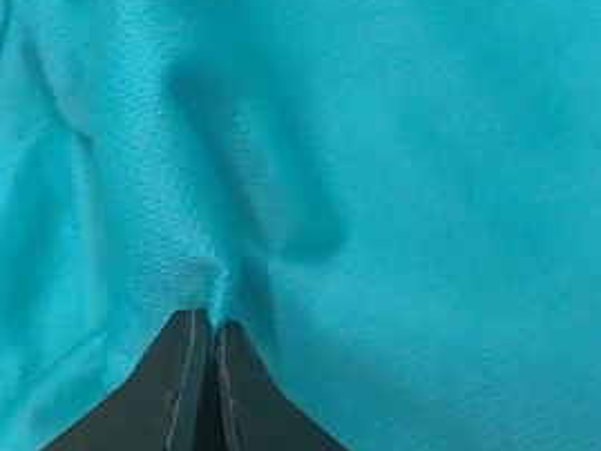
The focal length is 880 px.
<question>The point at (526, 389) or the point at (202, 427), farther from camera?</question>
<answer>the point at (526, 389)</answer>
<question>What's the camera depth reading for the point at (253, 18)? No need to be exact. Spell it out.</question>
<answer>six inches</answer>
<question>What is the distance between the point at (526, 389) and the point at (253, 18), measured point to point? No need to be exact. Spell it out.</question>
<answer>three inches</answer>
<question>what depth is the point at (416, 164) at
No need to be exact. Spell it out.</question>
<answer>seven inches</answer>
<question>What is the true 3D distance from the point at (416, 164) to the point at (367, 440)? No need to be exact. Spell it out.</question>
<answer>two inches</answer>
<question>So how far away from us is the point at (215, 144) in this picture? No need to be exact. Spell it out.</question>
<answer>six inches</answer>
